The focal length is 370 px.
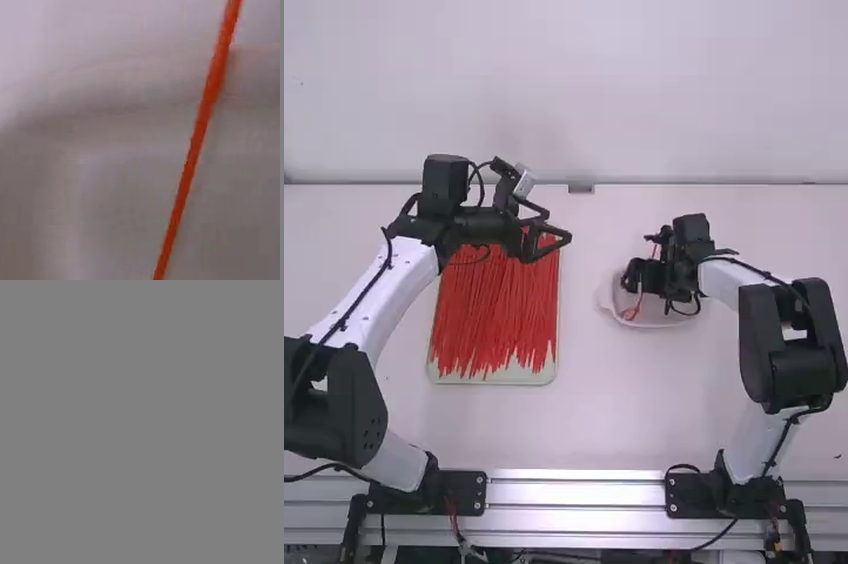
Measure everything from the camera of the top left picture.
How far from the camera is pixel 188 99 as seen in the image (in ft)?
0.355

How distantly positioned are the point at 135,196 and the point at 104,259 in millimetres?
29

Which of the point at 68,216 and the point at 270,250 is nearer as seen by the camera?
the point at 270,250

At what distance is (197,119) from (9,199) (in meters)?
0.072

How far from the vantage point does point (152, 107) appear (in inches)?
4.51

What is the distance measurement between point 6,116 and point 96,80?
0.102ft

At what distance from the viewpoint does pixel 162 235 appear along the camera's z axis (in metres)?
0.131

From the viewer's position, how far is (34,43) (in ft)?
0.478

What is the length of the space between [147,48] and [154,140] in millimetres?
31

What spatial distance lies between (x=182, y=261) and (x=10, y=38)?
109mm

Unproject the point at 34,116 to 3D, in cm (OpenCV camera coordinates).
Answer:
(-3.2, -0.7, 11.1)

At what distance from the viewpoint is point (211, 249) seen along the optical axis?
0.410 ft

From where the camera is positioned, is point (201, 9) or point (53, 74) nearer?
point (201, 9)

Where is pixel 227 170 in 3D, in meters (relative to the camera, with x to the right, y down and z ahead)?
(0.028, 0.010, 0.120)

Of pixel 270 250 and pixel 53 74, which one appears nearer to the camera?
pixel 270 250

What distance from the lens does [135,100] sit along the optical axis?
107 mm

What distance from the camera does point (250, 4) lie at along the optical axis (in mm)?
114

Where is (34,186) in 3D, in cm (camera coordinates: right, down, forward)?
(-4.1, 1.8, 14.3)

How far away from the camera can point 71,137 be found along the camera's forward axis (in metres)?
0.139

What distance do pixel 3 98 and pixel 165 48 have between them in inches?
2.89

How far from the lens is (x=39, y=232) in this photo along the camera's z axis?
150mm
